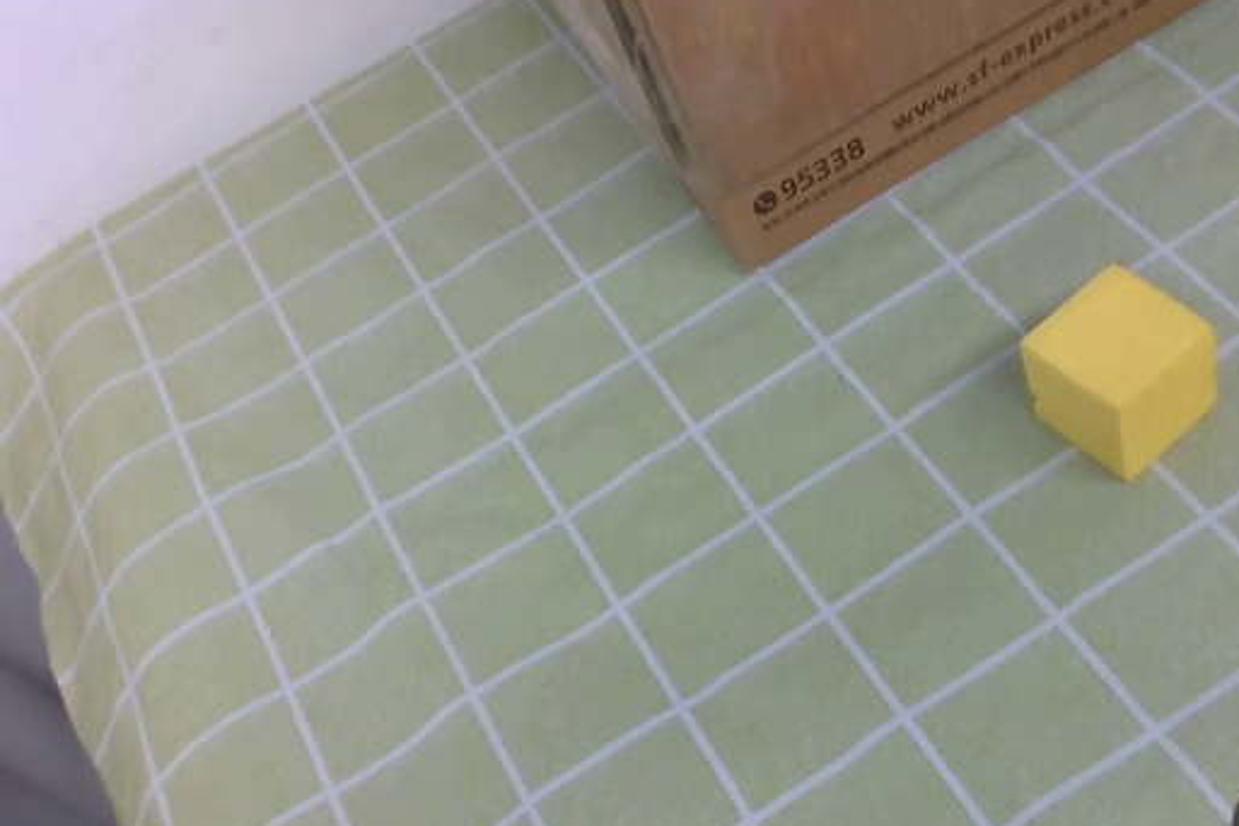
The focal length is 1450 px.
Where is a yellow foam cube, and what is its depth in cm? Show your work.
Position in the image: (1117, 370)
Endpoints: (1059, 431), (1185, 305)
Span in the image = √((1185 − 1059)² + (431 − 305)²) = 178 px
Actual span ≈ 4.8 cm
Depth = focal length × actual span ÷ span in the image = 1450 × 4.8 ÷ 178 = 39.1 cm
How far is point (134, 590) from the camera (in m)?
0.47
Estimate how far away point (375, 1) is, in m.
0.58
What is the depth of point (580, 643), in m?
0.42
